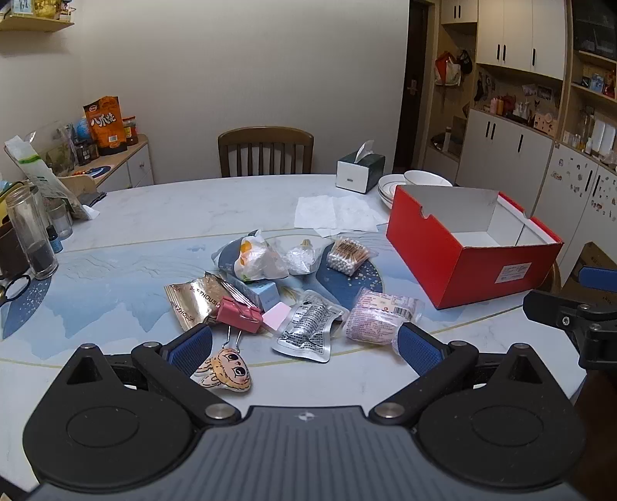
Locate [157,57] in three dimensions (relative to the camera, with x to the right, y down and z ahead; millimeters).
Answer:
(-668, -903, 943)

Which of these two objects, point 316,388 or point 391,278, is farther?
point 391,278

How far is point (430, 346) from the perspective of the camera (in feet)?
0.332

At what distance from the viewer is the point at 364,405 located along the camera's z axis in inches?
10.65

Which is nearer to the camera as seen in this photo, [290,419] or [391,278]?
[290,419]

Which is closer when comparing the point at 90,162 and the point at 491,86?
the point at 90,162

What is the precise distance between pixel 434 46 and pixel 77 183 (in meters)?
3.317

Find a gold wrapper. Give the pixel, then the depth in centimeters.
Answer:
[192,302], 33.2 centimeters

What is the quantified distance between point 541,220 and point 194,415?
7.613 ft

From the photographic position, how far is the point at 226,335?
1.119 feet

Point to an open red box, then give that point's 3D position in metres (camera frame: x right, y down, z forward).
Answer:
(458, 262), at (0.197, 0.006, 0.336)

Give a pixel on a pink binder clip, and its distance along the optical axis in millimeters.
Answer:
(240, 314), 324 millimeters

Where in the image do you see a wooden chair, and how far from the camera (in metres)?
(266, 150), 1.334 metres

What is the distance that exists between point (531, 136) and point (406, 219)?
2.022 m

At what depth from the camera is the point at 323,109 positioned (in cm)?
127.4

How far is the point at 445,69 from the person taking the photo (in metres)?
2.318

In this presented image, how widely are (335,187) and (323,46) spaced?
86.8cm

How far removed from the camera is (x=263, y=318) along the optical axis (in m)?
0.340

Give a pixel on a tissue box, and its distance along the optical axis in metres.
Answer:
[361, 170], 0.678 metres

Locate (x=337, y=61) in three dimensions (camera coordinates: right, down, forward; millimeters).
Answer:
(150, -926, 1138)

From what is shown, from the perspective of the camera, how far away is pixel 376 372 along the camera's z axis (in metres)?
0.306

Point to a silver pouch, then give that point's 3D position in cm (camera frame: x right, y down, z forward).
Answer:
[309, 325], at (0.4, 8.1, 33.8)

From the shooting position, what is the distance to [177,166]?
1288mm
